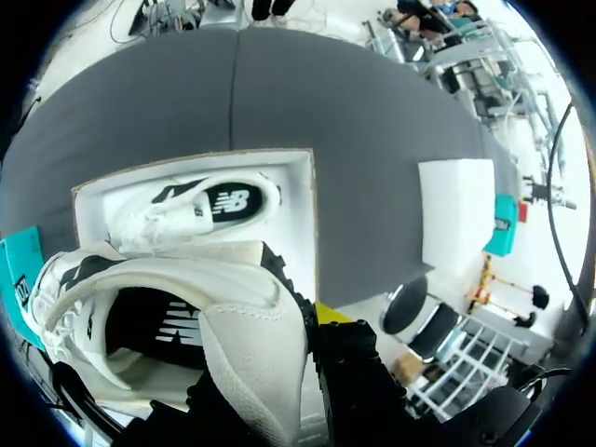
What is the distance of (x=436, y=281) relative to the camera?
1775mm

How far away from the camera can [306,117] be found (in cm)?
33.5

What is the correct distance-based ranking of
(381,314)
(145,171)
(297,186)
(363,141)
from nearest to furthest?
(145,171) → (297,186) → (363,141) → (381,314)

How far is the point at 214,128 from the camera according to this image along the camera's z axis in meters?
0.285

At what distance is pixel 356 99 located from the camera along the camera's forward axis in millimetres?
362

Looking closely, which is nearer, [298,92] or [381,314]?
[298,92]

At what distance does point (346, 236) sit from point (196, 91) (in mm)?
421

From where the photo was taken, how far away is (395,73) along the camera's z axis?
38.6 centimetres

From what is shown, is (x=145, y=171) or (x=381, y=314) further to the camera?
(x=381, y=314)

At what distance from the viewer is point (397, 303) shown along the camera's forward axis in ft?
2.695

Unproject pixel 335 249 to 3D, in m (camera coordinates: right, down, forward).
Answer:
(0.075, 0.042, 0.404)

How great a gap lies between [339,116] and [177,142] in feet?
1.042

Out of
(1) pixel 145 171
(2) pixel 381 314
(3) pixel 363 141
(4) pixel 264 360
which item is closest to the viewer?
(4) pixel 264 360

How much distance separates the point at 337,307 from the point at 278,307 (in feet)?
1.303

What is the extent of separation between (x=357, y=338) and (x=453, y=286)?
3.080m

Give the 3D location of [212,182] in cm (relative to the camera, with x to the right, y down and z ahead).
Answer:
(-11.1, -5.9, 22.9)

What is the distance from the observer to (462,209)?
0.363 m

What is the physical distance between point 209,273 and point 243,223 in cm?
18.9

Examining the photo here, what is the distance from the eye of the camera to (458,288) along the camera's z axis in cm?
219.9

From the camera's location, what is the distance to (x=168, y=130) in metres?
0.256

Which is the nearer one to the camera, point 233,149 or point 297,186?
point 297,186

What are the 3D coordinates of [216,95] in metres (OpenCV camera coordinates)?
(-0.150, -0.242, 0.272)

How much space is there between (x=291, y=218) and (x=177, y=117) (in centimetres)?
27.6
